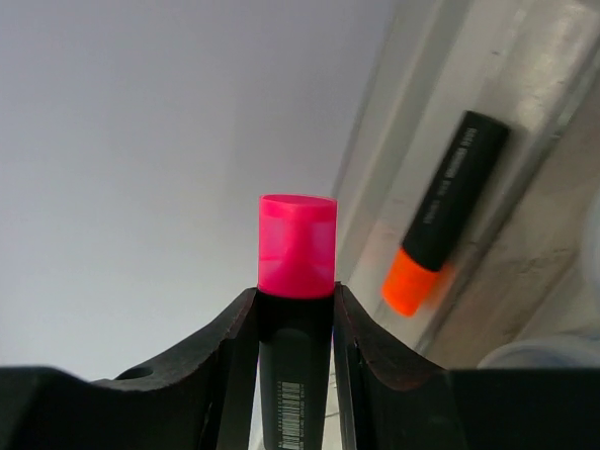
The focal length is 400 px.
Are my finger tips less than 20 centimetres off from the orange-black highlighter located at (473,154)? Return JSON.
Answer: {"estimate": true}
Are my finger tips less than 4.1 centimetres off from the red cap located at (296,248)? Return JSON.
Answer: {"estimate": true}
